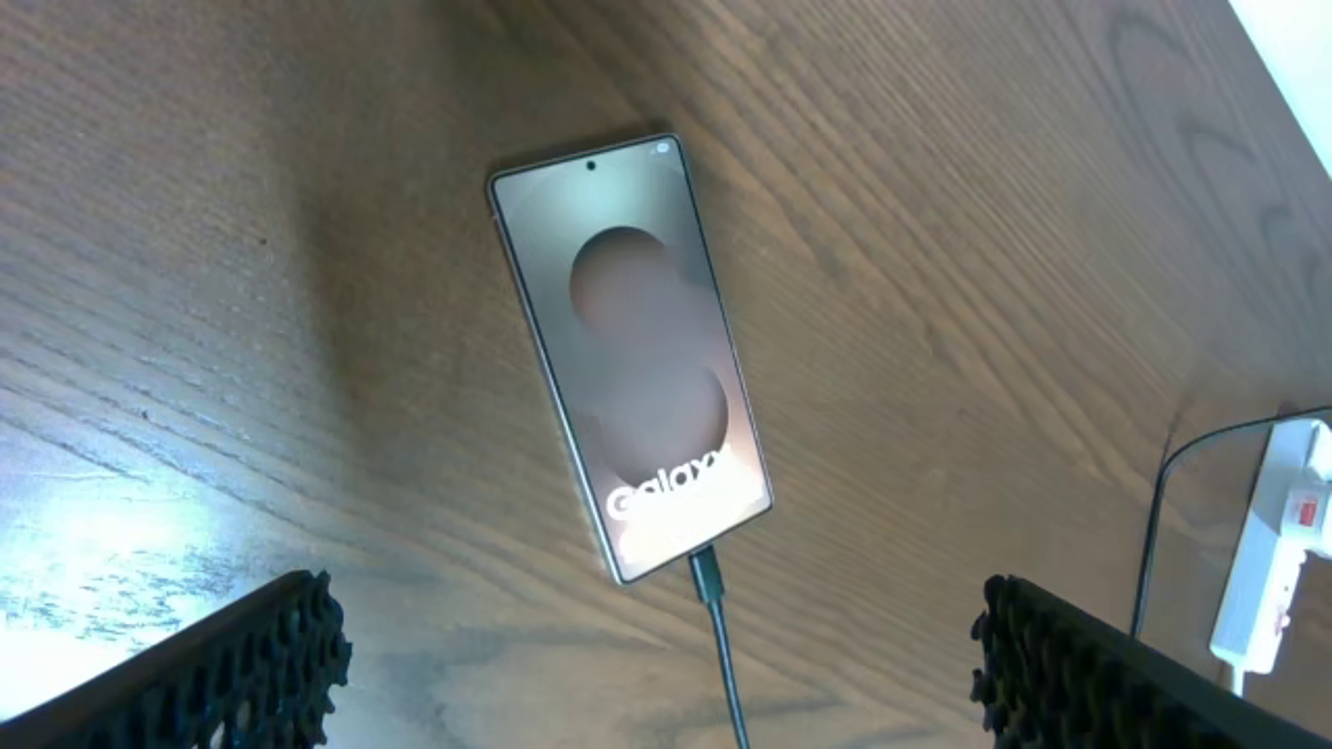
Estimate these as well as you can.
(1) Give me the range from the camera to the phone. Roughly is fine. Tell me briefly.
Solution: The phone sits about 246 millimeters away.
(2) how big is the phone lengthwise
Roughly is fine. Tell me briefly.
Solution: It measures roughly 159 millimeters.
